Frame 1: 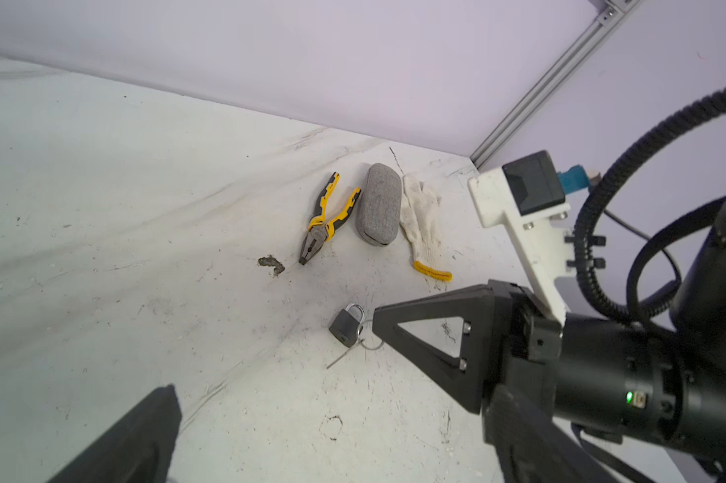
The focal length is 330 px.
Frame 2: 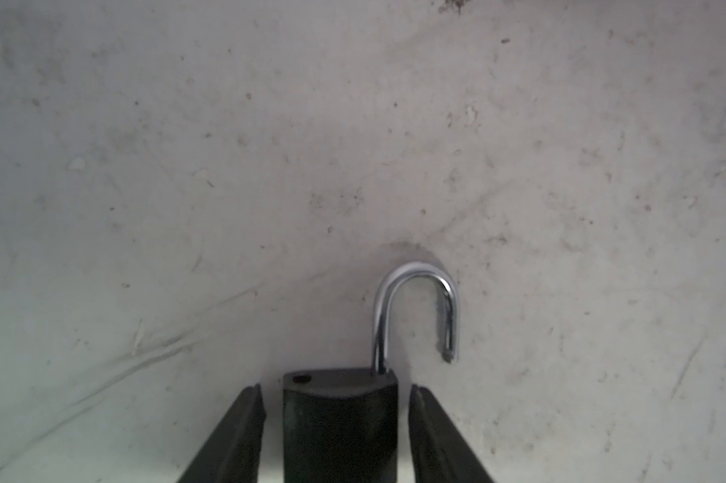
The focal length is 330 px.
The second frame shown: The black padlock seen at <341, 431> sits 0.8 cm from the gripper's fingertips.
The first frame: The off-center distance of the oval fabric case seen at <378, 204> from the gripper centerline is 6.3 cm right.
